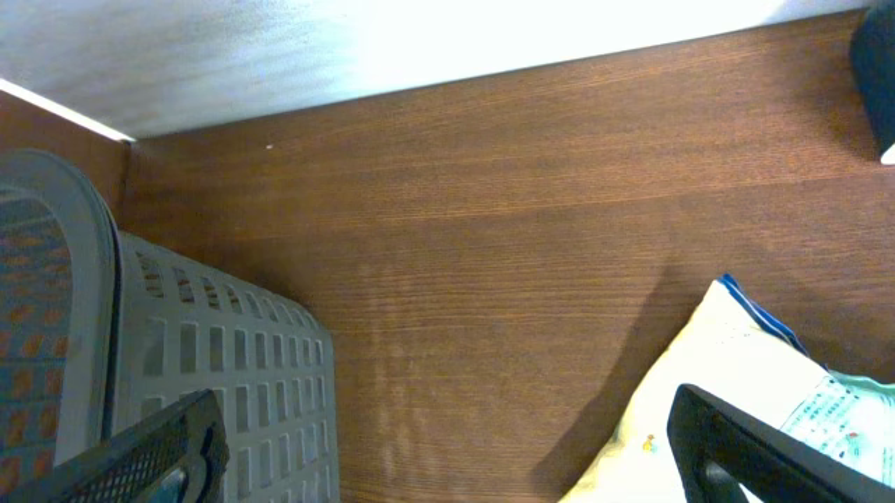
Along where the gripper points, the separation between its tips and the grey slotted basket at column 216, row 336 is 167 millimeters.
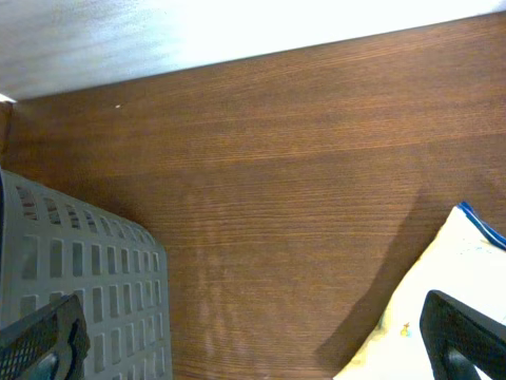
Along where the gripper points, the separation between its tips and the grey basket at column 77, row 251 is 159 millimeters.
